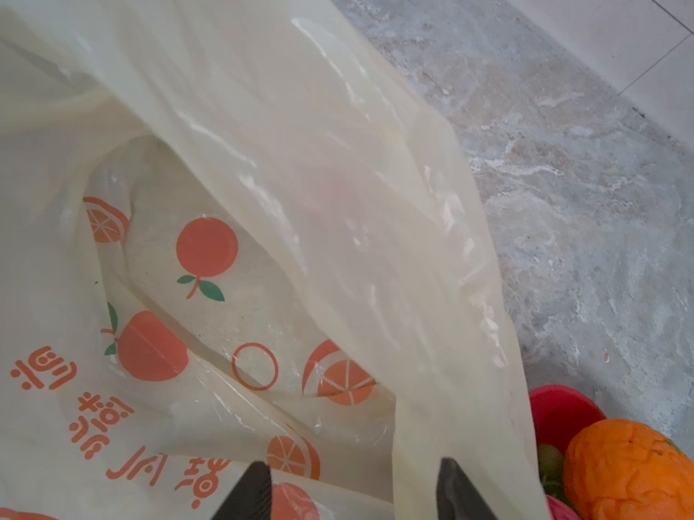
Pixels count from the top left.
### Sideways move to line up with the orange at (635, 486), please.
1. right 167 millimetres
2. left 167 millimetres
1. right 167 millimetres

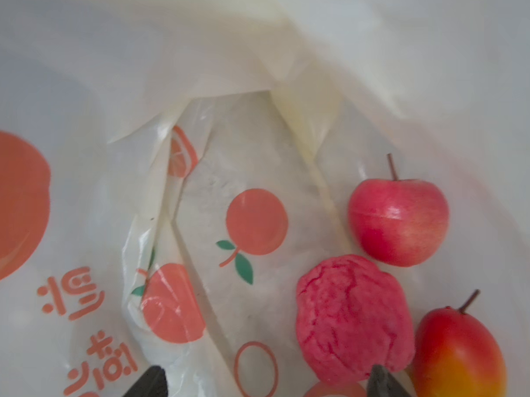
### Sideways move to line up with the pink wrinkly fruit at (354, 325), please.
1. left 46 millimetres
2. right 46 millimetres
2. right 46 millimetres

